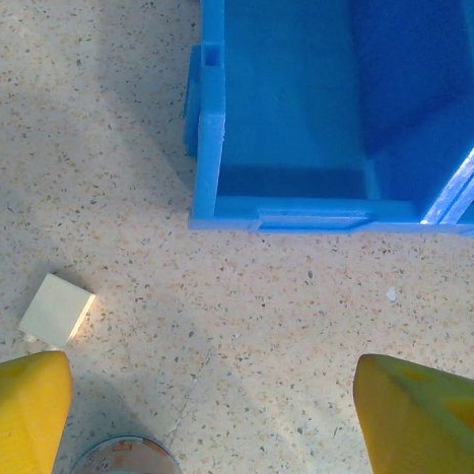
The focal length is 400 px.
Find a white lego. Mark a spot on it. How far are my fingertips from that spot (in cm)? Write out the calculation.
Where the fingertips would meet: at (211, 374), depth ≈ 9.3 cm
White lego: at (56, 310), depth ≈ 24.5 cm
Ahead = object depth − fingertip depth = 24.5 − 9.3 = 15.2 cm
Right of the fingertips ≈ -9.4 cm
Down from the fingertips ≈ 1.6 cm
Distance = √(ahead² + right² + down²) = √(15.2² + (-9.4)² + 1.6²) = 17.9 cm
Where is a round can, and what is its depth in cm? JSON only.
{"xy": [125, 456], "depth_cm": 21.6}
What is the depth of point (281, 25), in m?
0.322
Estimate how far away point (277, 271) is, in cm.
28.2
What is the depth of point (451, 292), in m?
0.295
